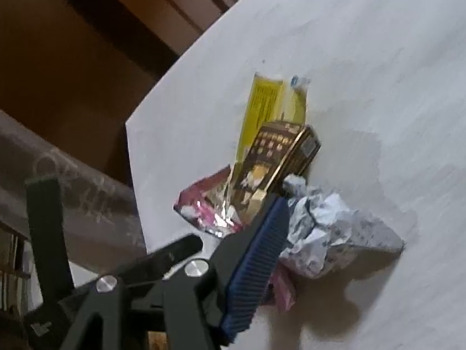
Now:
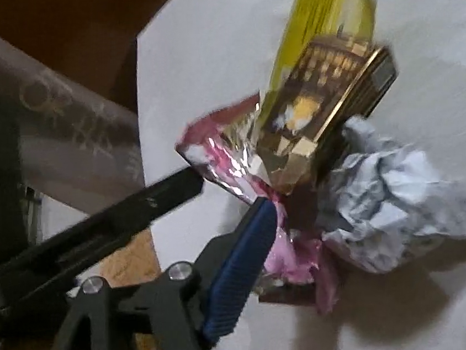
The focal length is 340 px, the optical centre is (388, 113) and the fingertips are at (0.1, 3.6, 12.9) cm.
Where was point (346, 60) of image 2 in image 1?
[285, 138]
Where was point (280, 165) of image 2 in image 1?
[244, 208]
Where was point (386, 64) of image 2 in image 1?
[310, 139]
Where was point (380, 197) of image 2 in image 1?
[310, 225]
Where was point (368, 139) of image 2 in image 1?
[299, 188]
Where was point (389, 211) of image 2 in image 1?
[315, 233]
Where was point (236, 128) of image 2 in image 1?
[215, 192]
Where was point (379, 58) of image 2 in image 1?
[305, 135]
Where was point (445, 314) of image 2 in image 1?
[370, 310]
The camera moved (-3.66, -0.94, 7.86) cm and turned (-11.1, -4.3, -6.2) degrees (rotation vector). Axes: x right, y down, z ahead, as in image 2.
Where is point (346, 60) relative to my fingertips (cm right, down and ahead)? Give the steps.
Match in image 1: (285, 138)
Lens distortion: too large to triangulate
Depth by eye: about 15.7 cm
Right of the camera = (x - centre x) * depth / focal length = (346 - 388) * 15.7 / 340 = -1.9 cm
Down from the camera = (y - centre y) * depth / focal length = (60 - 113) * 15.7 / 340 = -2.4 cm
From the fingertips = (right, down, depth) - fingertips = (-1.9, -2.4, 15.7) - (0.1, 3.6, 12.9) = (-2.0, -6.0, 2.8) cm
Would closing now pinch that exact spot? no
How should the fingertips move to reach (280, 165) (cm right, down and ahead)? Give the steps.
Match in image 1: (244, 208)
Lens distortion: too large to triangulate
Depth by eye: about 14.7 cm
Right of the camera: about -4.9 cm
Down from the camera: about 2.4 cm
From the fingertips = (right, down, depth) - fingertips = (-4.9, 2.4, 14.7) - (0.1, 3.6, 12.9) = (-5.0, -1.2, 1.8) cm
Would closing now pinch that exact spot? no
